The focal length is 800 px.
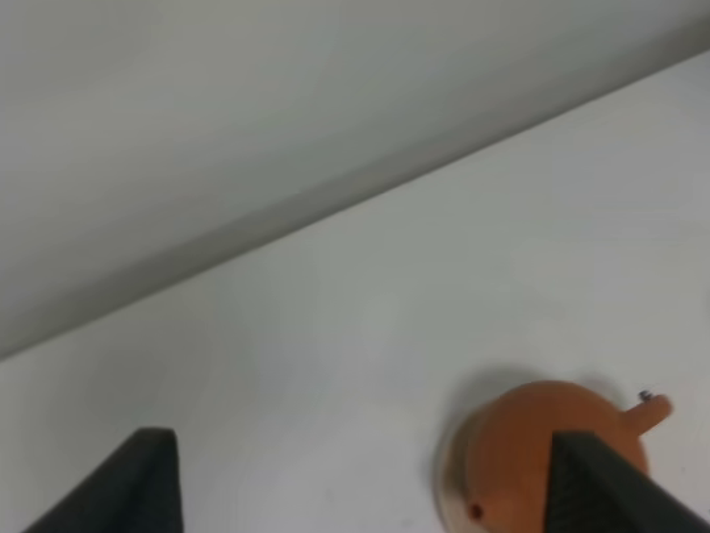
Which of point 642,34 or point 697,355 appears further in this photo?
point 642,34

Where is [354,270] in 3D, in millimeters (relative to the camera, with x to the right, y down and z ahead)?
(0, 3, 509)

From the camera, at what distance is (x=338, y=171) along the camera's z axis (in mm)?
567

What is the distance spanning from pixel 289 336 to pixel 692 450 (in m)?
0.24

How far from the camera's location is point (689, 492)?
44.8 centimetres

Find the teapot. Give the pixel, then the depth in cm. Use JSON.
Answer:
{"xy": [520, 473], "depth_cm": 38.1}

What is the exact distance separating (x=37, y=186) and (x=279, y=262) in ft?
0.50

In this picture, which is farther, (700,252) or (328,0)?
(700,252)

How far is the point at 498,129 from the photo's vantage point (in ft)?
2.09

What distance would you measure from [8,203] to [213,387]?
0.15 metres

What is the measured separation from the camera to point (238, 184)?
520 mm

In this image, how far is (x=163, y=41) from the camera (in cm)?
39.2

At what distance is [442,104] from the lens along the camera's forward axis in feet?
1.86

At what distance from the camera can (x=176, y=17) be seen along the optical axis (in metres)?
0.38

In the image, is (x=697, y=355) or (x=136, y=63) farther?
(x=697, y=355)

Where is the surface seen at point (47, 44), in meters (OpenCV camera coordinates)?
(-0.138, -0.100, 0.359)

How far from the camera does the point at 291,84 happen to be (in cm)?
46.9

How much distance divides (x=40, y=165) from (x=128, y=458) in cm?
35.0
